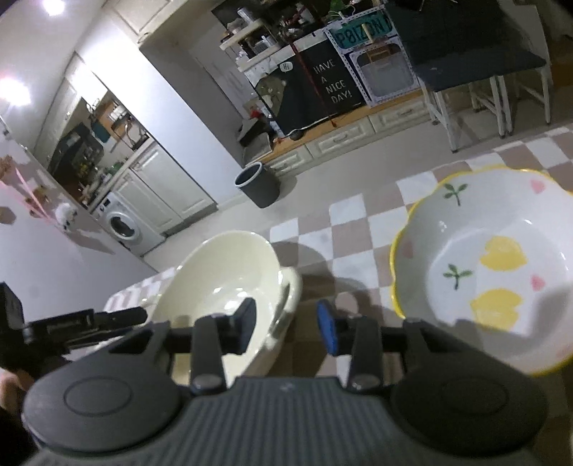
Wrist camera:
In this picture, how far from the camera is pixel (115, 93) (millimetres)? Roughly 1447mm from the viewpoint.
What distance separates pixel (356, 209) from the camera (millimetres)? I'd estimate 298mm.
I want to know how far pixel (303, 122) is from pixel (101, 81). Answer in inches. About 62.6in, straight-line.
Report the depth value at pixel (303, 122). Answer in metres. Depth: 1.721m.
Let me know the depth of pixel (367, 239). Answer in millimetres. Pixel (367, 239) sits about 263mm away.
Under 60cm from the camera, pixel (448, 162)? no
